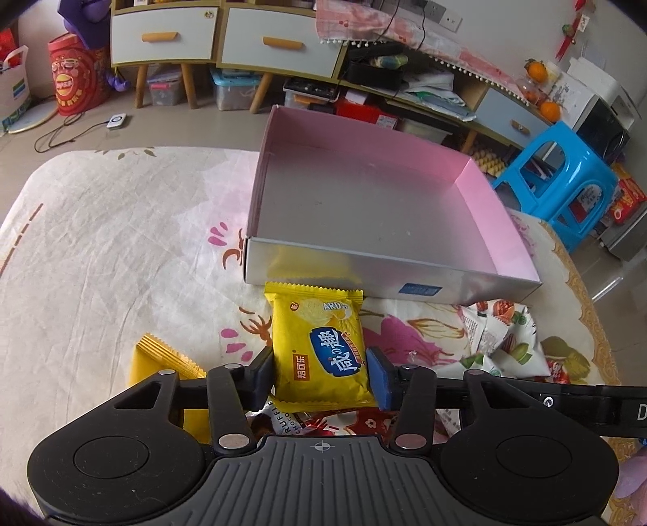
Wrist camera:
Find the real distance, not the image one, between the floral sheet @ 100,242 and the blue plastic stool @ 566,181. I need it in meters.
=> Approximately 1.196 m
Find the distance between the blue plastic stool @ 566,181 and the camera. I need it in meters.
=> Approximately 0.746 m
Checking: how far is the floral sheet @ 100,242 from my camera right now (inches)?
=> Approximately 7.4 in
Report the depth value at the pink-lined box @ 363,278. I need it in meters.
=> Approximately 0.202 m
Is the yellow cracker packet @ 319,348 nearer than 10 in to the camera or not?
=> Yes
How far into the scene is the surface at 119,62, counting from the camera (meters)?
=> Approximately 0.619 m
